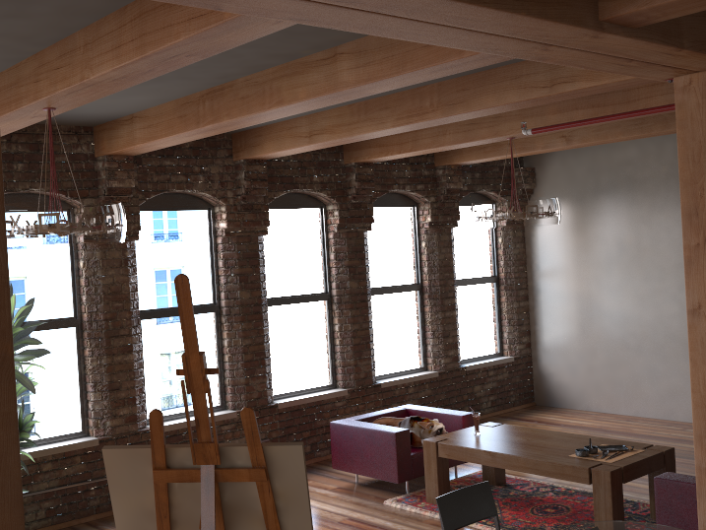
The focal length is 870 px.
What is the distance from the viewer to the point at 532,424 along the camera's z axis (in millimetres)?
10514

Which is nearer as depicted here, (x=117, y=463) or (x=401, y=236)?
(x=117, y=463)

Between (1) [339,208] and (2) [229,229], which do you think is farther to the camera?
(1) [339,208]

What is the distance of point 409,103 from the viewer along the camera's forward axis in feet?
22.1

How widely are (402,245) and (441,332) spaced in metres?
1.15

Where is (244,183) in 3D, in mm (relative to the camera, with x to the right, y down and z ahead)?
(-1045, -783, 8360)

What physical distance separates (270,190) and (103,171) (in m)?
1.90

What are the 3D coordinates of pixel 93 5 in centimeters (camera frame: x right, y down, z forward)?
(-121, -121, 399)

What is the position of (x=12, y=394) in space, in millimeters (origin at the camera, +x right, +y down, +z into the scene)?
(-877, 334, 2201)

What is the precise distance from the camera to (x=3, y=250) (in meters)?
2.20

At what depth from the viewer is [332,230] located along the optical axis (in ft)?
31.1

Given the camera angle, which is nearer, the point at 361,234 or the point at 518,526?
the point at 518,526

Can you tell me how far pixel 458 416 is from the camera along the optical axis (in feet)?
26.9

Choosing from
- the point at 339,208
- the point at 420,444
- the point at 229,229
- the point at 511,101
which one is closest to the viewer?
the point at 511,101

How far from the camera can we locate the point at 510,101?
19.8 ft

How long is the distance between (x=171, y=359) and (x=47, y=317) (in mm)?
1288

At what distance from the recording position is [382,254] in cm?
1016

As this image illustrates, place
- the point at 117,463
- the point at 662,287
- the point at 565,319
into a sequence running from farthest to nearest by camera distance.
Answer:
1. the point at 565,319
2. the point at 662,287
3. the point at 117,463

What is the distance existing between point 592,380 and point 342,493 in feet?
14.6

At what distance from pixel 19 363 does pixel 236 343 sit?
2604 mm

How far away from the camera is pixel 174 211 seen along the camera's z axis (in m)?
8.27

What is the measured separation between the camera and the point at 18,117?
527cm

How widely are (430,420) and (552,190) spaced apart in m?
4.46
